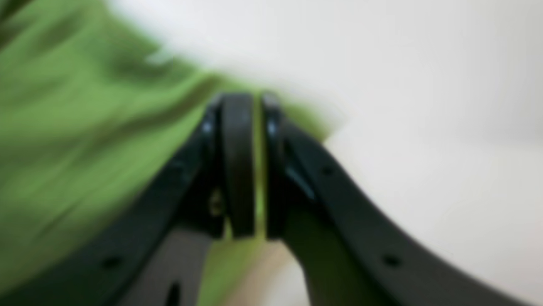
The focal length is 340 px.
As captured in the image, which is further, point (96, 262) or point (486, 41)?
point (486, 41)

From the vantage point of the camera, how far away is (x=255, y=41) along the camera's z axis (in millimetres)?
223

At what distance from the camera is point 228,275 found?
189mm

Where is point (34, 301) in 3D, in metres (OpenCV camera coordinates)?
(-0.034, 0.021, 0.048)

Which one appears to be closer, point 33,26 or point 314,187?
point 314,187

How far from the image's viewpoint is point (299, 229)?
0.089 meters

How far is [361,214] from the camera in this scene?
69 mm

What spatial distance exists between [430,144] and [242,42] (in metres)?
0.138

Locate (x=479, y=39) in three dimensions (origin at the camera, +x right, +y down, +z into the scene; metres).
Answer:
(0.149, -0.082, 0.252)

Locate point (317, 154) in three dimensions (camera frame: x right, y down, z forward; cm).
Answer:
(1.2, 0.0, 8.9)

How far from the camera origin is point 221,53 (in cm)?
21.7

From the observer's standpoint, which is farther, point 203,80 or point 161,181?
point 203,80

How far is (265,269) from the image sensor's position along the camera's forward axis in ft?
0.633

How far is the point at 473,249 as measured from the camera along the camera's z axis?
8.46 inches

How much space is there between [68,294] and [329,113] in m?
0.189

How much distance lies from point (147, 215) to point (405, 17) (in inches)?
9.45

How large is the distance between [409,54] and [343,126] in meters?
0.074

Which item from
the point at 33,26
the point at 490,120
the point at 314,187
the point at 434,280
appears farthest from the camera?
the point at 490,120

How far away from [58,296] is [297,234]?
0.057m

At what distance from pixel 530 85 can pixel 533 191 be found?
0.252 feet

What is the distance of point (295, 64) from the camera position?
0.224 meters

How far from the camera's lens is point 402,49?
24.0 centimetres

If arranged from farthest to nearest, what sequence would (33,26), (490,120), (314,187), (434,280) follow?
(490,120), (33,26), (314,187), (434,280)
